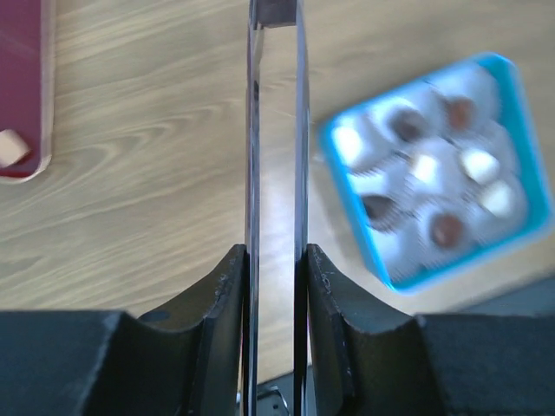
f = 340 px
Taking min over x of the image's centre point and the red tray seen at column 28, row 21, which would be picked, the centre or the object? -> The object.
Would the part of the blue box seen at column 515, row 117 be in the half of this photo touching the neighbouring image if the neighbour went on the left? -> No.
